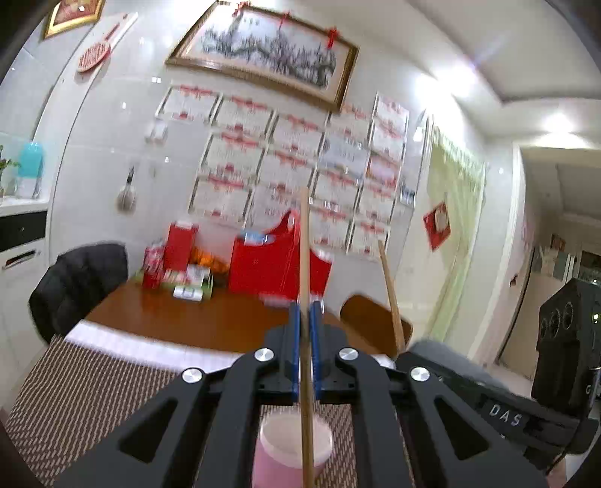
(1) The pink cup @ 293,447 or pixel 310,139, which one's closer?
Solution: The nearer one is the pink cup @ 293,447.
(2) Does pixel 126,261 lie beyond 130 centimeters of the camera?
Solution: no
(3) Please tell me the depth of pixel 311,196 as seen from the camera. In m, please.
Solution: Approximately 1.116 meters.
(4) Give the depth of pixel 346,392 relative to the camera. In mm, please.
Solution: It's 64 millimeters away.
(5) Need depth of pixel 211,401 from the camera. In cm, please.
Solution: Approximately 6.0 centimeters.
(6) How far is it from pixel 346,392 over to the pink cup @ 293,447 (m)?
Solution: 0.207 meters or so.
